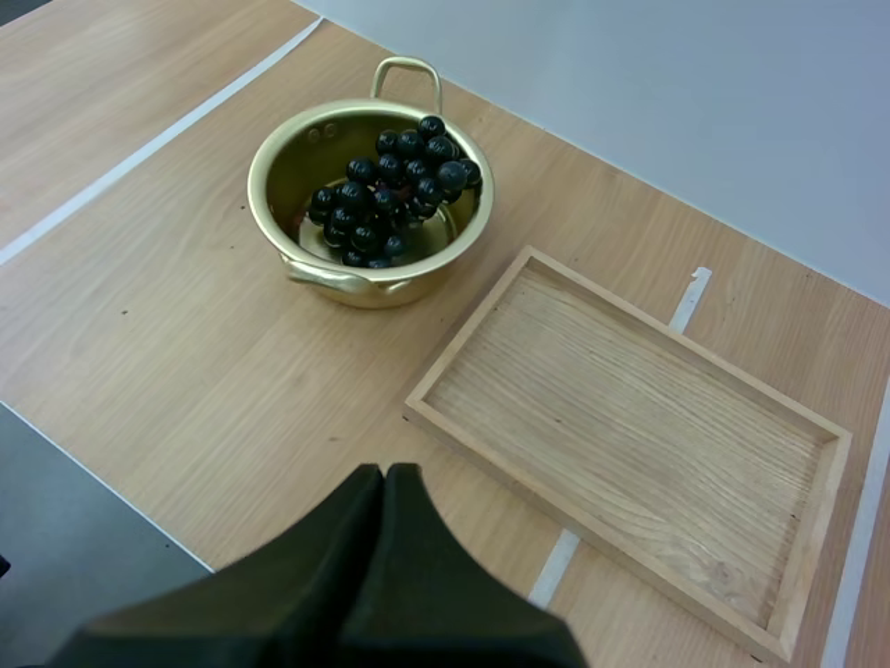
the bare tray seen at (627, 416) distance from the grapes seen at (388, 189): 9.1 in
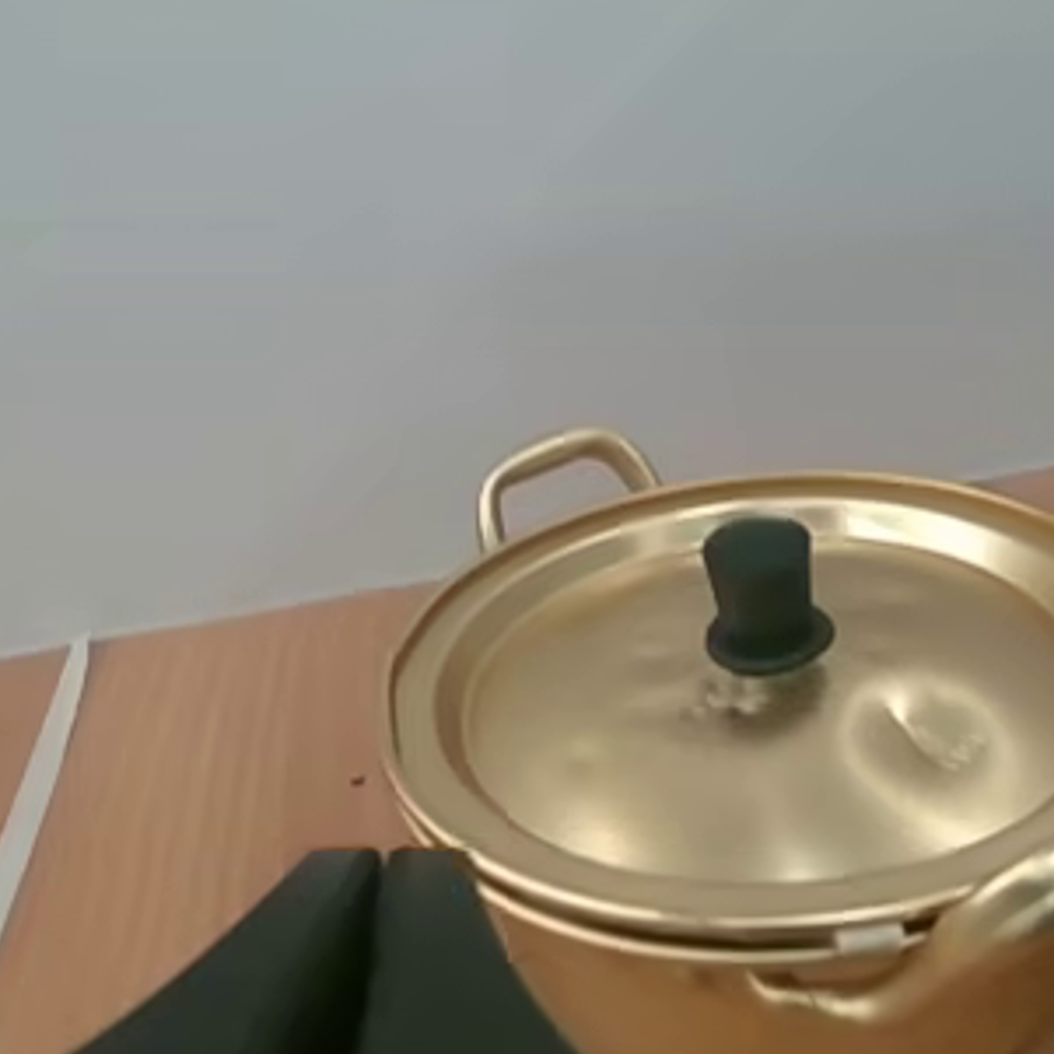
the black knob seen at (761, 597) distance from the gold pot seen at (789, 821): 1.9 in
